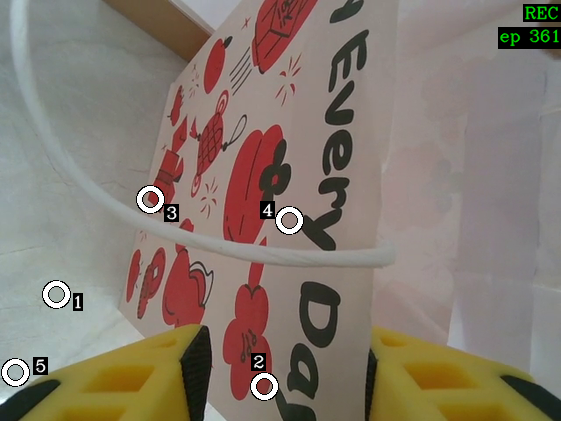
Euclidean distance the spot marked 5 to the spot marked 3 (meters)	0.154
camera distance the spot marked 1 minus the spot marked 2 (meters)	0.165
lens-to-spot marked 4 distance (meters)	0.103
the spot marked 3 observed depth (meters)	0.272
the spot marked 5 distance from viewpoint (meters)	0.243
